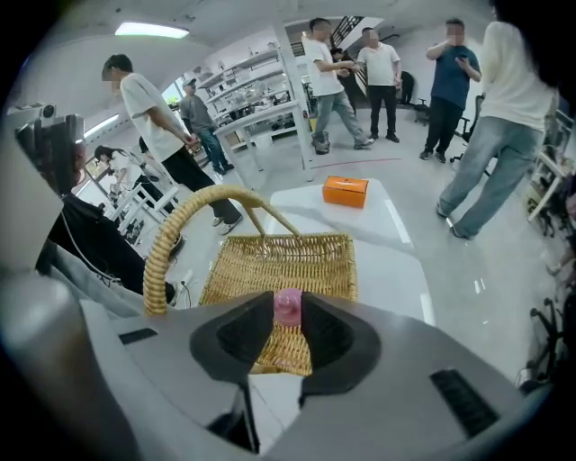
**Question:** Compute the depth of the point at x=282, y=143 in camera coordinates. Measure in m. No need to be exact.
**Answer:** Around 2.52 m.

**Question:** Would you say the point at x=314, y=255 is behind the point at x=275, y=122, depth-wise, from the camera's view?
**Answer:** No

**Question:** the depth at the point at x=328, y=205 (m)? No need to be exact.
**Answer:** 0.51 m, roughly.

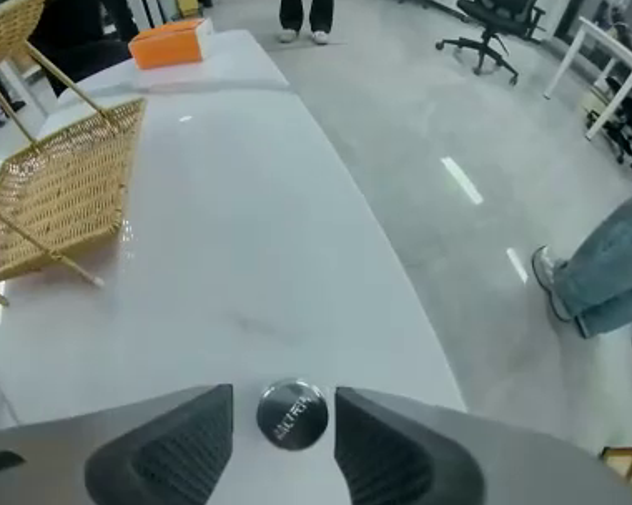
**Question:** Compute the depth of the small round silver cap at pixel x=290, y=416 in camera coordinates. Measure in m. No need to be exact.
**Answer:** Around 0.09 m.

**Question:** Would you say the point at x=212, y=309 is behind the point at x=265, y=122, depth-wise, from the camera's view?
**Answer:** No

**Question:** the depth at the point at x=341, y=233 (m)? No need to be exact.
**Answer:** 0.24 m, roughly.

